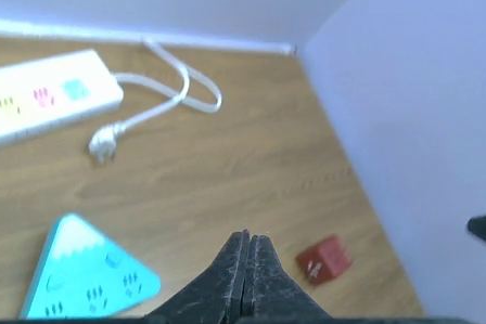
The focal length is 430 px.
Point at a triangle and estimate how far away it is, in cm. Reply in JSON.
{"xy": [87, 276], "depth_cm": 44.1}
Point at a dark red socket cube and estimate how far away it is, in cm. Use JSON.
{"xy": [325, 259], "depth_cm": 63.8}
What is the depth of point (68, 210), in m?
0.50
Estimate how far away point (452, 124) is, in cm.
76.1
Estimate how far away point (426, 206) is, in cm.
82.1
